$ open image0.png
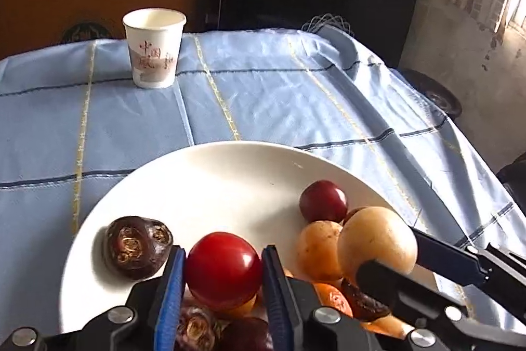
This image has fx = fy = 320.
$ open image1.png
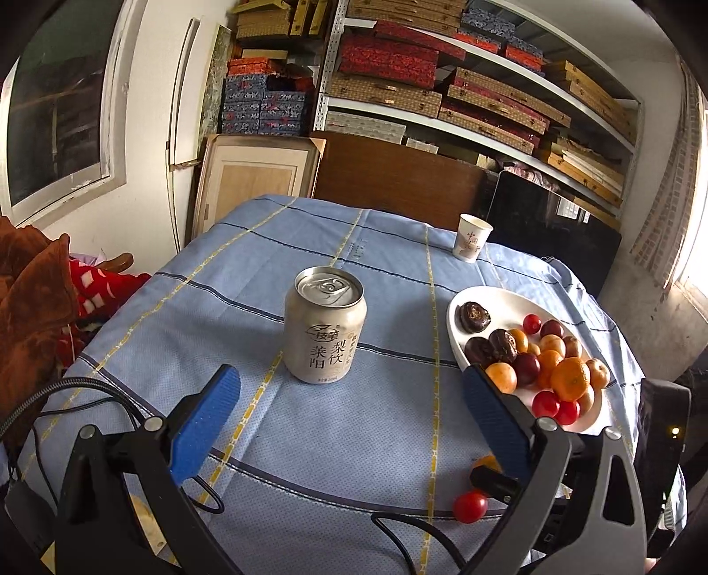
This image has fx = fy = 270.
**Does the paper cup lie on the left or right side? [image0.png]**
Left.

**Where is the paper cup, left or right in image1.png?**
Right.

